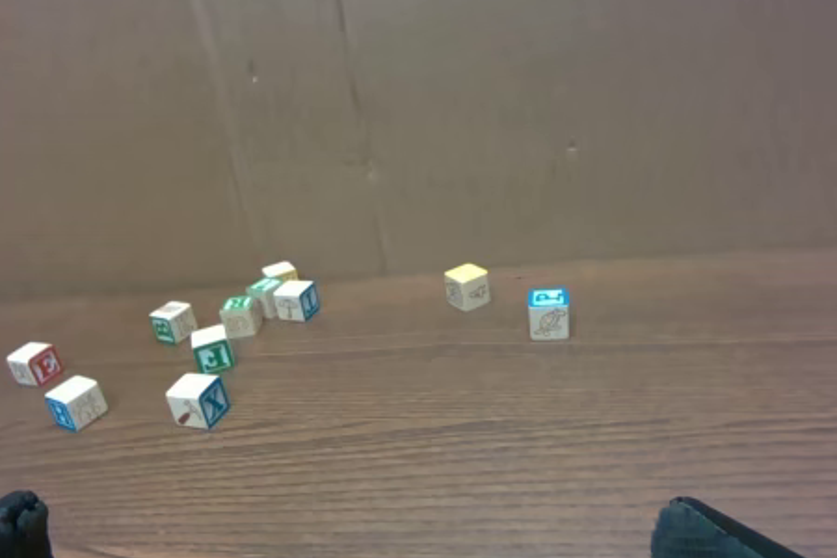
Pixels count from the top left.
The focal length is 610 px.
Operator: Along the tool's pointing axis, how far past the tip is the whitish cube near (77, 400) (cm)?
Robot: 32.7 centimetres more.
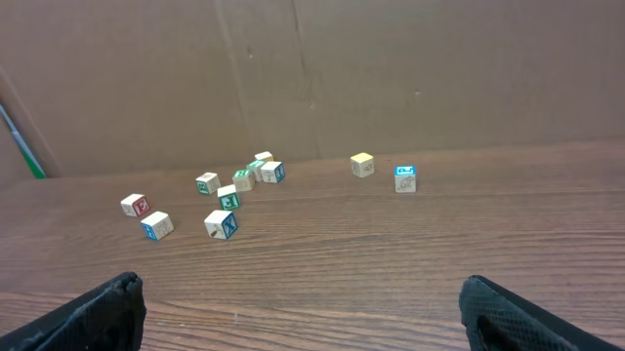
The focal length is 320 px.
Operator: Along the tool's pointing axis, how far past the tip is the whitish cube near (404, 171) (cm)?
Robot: 36.3 centimetres more.
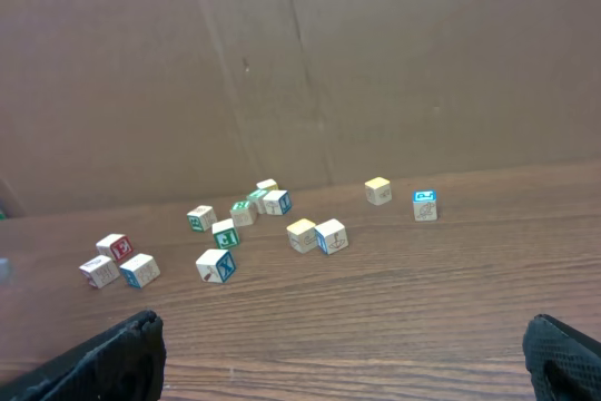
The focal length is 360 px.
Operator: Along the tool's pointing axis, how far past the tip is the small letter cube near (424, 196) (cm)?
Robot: 36.9 centimetres more.
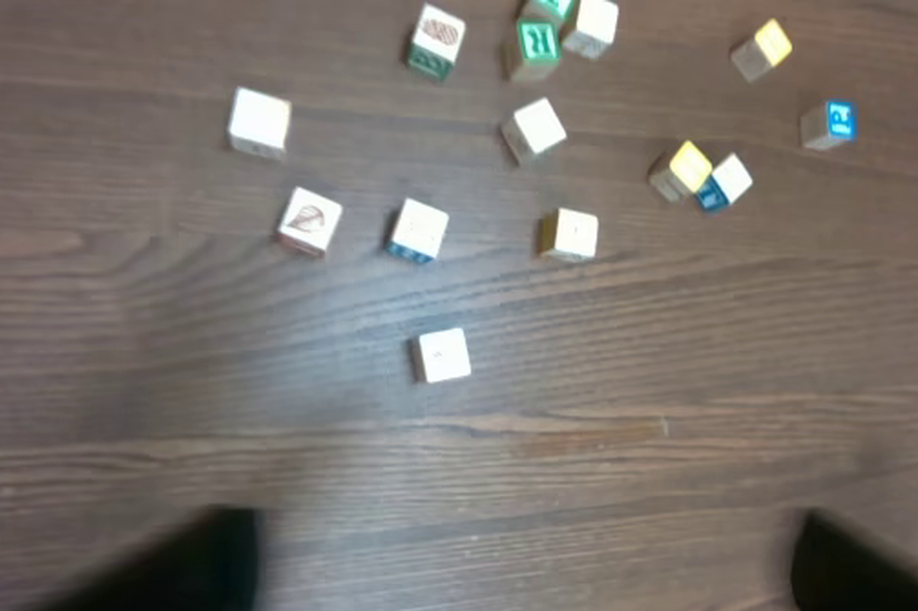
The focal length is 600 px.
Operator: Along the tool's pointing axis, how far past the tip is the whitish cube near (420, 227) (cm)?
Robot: 30.1 centimetres more.
